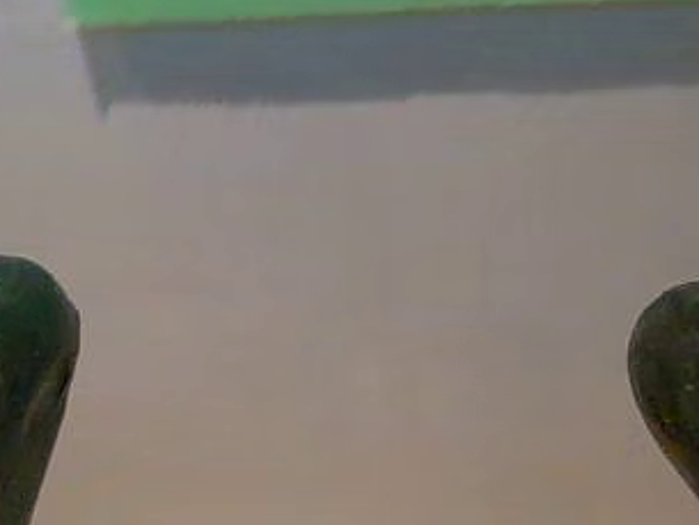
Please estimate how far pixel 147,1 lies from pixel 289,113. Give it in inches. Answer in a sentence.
The distance separating pixel 147,1 and pixel 289,113 is roughly 3.7 in.
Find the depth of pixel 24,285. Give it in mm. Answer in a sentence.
From the lens, pixel 24,285 is about 90 mm away.
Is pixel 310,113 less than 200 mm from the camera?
no
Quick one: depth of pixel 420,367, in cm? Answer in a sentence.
From the viewpoint of this photo, pixel 420,367 is 60.6 cm away.
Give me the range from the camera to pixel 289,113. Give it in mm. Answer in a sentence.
The range from the camera to pixel 289,113 is 483 mm.
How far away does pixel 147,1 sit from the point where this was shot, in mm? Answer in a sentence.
Seen from the camera, pixel 147,1 lies at a depth of 429 mm.
